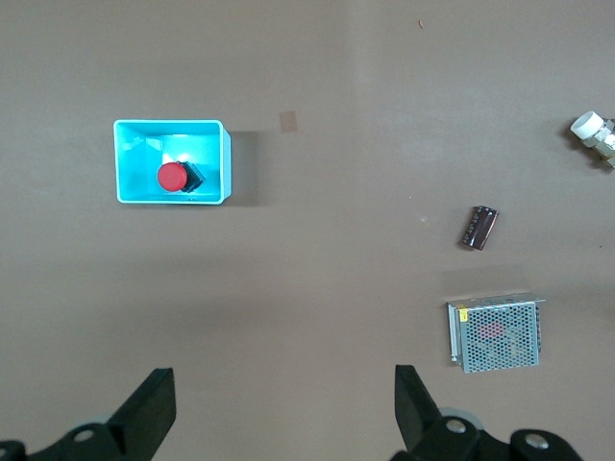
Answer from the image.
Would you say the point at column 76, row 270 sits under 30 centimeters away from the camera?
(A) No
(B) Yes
A
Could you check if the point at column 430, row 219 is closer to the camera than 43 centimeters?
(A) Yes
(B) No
B
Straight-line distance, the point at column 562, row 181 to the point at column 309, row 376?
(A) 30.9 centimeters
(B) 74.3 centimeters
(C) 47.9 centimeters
C
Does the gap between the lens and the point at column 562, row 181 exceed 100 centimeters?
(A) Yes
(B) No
B
